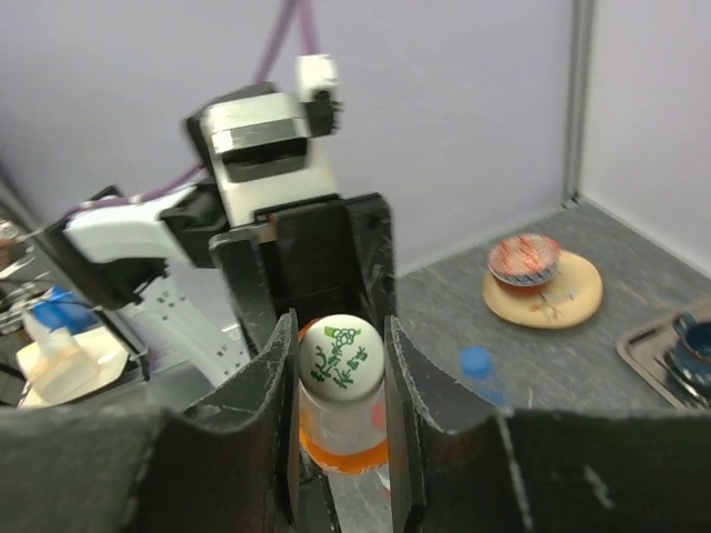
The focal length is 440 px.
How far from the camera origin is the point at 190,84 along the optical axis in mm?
664

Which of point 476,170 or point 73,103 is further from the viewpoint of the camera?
point 476,170

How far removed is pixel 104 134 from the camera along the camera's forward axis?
668mm

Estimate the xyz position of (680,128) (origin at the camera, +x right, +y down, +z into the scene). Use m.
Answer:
(0.532, -0.227, 0.699)

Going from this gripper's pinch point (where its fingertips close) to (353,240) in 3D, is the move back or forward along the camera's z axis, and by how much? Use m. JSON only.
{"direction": "forward", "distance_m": 0.076}

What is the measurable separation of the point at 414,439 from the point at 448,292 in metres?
0.802

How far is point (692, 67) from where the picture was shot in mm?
646

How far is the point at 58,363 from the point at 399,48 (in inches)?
34.01

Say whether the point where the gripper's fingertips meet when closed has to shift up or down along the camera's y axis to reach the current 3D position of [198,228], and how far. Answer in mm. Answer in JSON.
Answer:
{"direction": "up", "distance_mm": 51}

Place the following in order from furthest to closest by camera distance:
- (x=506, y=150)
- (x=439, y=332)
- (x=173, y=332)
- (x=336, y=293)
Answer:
1. (x=506, y=150)
2. (x=439, y=332)
3. (x=173, y=332)
4. (x=336, y=293)

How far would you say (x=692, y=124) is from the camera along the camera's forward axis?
677 millimetres

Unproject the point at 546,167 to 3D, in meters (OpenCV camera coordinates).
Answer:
(0.427, -0.223, 0.958)

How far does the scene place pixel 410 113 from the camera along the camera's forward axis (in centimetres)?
79.7

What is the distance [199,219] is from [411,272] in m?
0.639

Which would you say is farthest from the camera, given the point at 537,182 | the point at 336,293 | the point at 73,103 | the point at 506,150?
the point at 537,182

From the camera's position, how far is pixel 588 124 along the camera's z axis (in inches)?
34.94

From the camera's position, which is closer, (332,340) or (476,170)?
(332,340)

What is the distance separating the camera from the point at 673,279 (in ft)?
2.415

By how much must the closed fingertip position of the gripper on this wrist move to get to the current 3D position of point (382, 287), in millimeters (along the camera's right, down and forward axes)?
(17, -11, 78)

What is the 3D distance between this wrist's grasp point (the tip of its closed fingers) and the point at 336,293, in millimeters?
102

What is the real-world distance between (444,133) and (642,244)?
1.407 ft

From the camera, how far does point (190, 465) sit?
42 millimetres

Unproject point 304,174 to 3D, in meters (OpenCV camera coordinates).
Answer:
(-0.025, -0.048, 0.225)

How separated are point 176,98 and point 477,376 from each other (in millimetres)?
593

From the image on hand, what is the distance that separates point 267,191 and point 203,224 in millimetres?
131

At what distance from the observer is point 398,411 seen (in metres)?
0.088
